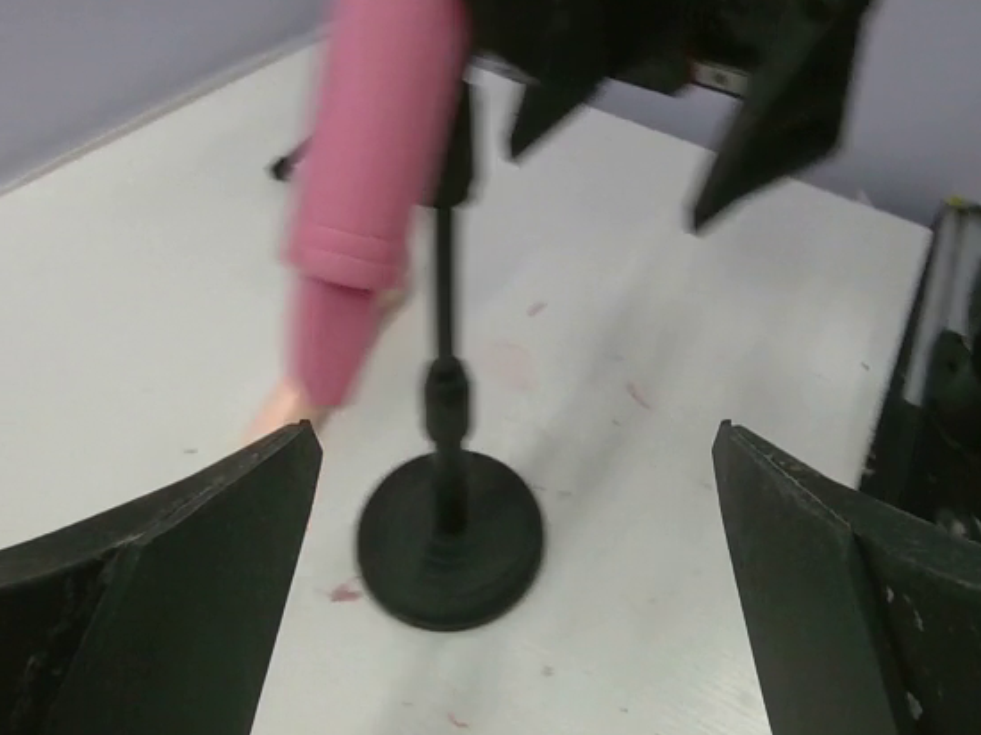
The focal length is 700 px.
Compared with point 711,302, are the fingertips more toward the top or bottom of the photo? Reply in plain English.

The fingertips are closer to the bottom edge than point 711,302.

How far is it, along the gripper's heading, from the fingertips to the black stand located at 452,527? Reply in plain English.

Close to 96 millimeters.

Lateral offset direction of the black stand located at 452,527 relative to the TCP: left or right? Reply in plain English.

It's left for the black stand located at 452,527.

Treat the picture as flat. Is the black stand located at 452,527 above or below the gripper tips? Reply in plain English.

The black stand located at 452,527 appears below the gripper tips in the picture.

